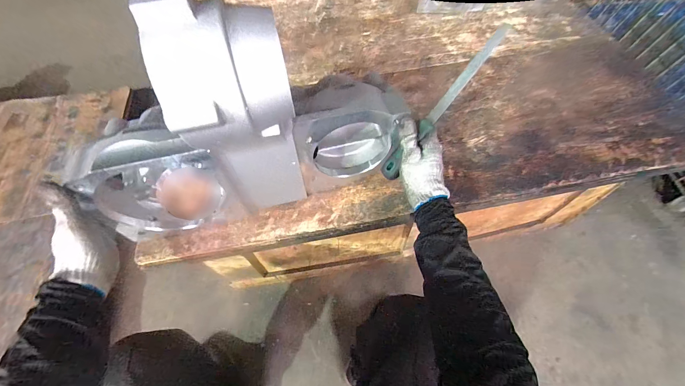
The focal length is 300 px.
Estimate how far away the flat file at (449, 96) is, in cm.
43.5
